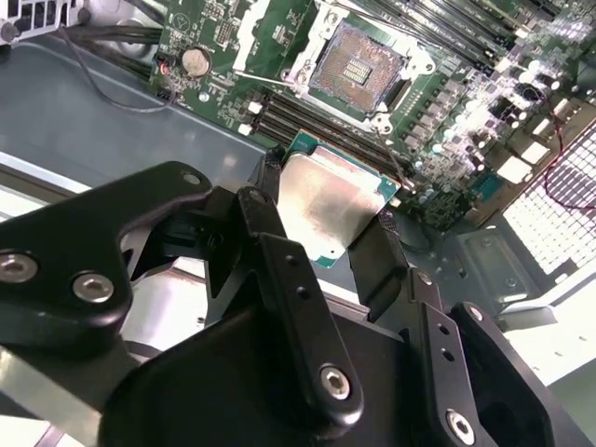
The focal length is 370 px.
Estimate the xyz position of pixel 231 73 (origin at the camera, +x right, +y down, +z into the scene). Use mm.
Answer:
(-51, -117, 288)

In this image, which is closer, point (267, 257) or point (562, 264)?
point (267, 257)

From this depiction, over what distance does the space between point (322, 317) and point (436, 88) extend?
268mm

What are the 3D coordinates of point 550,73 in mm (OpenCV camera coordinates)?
(193, -113, 278)

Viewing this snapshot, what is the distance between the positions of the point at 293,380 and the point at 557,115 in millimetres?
318

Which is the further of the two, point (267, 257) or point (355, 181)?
point (355, 181)

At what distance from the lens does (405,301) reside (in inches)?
4.32

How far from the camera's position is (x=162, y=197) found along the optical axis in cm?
9.3

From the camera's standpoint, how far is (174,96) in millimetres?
296

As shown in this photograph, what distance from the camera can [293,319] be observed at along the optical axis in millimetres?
71

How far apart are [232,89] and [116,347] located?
265mm

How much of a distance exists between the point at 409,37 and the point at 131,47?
0.217 meters

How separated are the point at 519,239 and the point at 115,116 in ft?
1.027

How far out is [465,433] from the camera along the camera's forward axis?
6.6 centimetres

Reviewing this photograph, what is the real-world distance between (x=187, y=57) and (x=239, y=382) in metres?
0.271

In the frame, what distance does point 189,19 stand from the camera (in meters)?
0.267

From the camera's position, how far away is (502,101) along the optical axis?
293 millimetres

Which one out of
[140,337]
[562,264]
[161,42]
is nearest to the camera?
[562,264]

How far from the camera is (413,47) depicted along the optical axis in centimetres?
27.1

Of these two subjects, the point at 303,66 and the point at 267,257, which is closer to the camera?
the point at 267,257

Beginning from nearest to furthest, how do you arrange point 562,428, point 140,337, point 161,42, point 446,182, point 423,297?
point 562,428 < point 423,297 < point 161,42 < point 446,182 < point 140,337

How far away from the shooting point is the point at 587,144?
26.7cm

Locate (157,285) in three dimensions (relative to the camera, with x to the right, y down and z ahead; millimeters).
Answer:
(-161, 74, 425)
